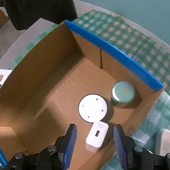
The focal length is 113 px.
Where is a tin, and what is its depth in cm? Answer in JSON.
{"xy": [123, 94], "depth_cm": 19.2}
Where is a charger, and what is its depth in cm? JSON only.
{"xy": [97, 136], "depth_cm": 18.7}
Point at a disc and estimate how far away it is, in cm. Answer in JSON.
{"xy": [92, 107], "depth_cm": 22.6}
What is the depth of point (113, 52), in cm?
17.2
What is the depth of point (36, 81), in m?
0.253
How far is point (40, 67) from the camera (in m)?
0.235
